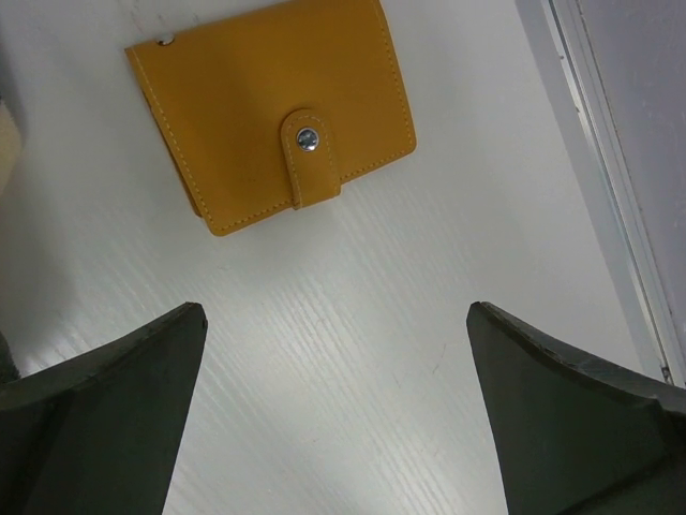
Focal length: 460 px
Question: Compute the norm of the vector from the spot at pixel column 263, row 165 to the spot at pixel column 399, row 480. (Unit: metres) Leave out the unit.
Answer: 0.197

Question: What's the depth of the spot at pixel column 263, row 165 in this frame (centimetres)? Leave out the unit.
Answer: 19.5

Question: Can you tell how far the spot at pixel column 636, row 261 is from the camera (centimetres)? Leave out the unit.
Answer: 34.6

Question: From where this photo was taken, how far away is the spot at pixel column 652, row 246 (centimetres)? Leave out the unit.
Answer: 36.7

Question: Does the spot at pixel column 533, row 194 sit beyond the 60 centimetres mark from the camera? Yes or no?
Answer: no

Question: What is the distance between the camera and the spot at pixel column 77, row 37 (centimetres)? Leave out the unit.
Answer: 17.3

